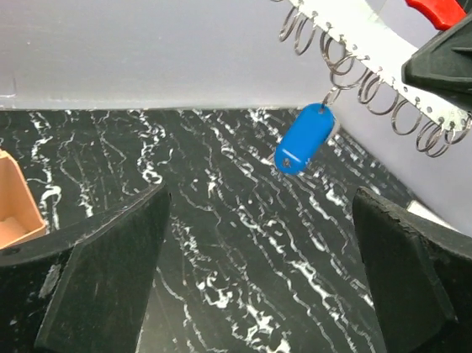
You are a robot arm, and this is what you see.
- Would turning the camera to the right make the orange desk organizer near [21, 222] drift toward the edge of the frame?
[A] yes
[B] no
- A
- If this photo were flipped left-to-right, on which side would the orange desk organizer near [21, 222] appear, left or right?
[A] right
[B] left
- A
